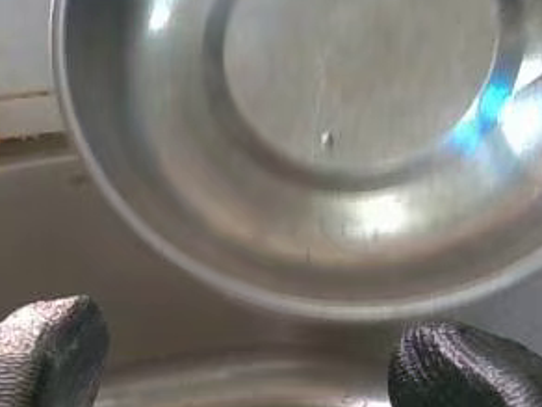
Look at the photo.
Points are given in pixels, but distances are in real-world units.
The segment joining the spot at pixel (310, 38) and the spot at pixel (398, 225) has a length of 6.5 cm.
Checking the spot at pixel (307, 15) against the spot at pixel (15, 52), the farther from the camera turns out to be the spot at pixel (15, 52).
From the viewpoint of this photo, the spot at pixel (305, 201) is 24.1 cm away.
The camera is separated from the spot at pixel (310, 38) by 24.7 cm.
